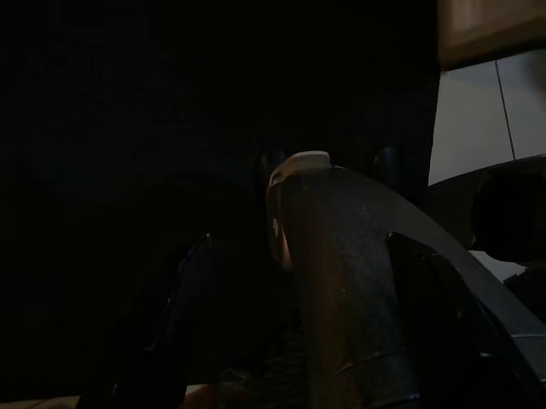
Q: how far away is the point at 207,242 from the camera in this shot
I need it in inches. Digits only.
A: 4.2
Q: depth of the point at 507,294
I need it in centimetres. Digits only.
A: 11.9
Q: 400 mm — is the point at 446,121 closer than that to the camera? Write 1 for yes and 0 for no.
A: 0
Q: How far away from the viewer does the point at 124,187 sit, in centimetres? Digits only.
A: 56.7
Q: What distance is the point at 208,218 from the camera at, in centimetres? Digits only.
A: 59.9
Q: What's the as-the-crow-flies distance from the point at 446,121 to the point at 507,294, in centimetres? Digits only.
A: 61.8
